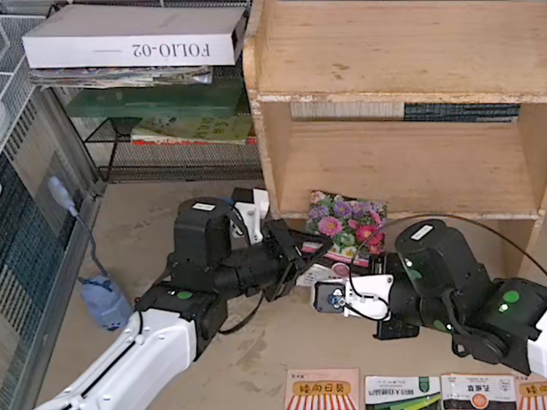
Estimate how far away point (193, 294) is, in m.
0.655
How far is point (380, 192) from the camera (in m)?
0.921
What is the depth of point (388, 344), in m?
0.710
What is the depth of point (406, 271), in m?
0.625
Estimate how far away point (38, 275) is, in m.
1.080
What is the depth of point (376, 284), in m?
0.695
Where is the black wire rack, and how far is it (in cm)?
(193, 121), 103.9 cm
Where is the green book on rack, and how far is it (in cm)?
(163, 110), 95.3 cm
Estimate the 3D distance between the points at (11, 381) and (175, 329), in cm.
57.0
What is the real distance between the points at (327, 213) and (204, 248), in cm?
24.1
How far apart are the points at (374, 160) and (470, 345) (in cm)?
43.1
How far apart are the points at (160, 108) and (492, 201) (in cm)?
53.2
